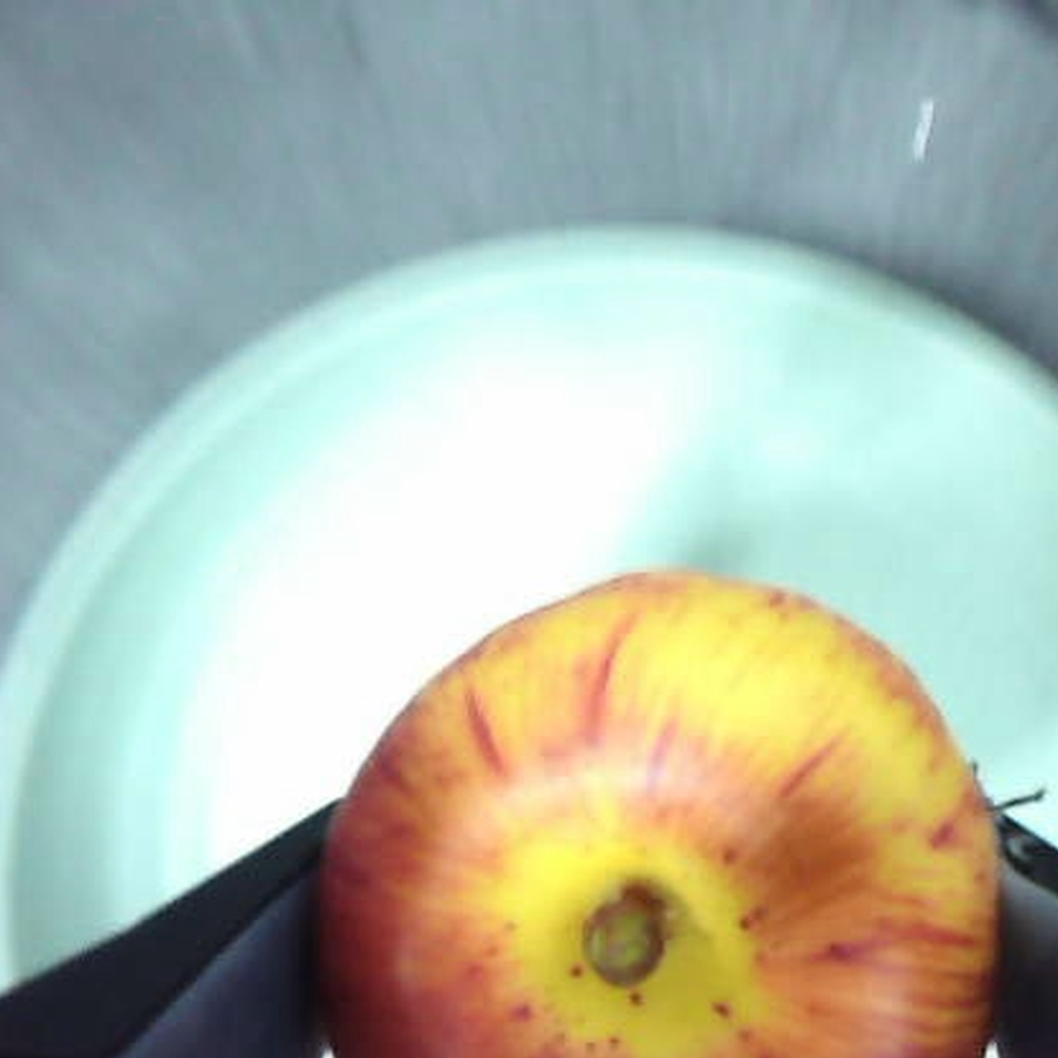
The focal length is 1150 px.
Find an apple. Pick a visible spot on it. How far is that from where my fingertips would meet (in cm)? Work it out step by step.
Where the fingertips would meet: at (665, 832), depth ≈ 13.4 cm
Apple: at (660, 867), depth ≈ 9.8 cm
Forward = object depth - fingertip depth = 9.8 - 13.4 = -3.6 cm
Right of the fingertips ≈ 0.0 cm
Down from the fingertips ≈ -0.4 cm
Straight-line distance = sqrt(forward^2 + right^2 + down^2) = sqrt((-3.6)^2 + 0.0^2 + (-0.4)^2) = 3.6 cm
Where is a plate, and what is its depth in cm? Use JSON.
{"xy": [497, 428], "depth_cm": 19.7}
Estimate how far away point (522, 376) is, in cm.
19.3
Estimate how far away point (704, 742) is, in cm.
9.9
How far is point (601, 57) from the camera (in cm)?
20.8
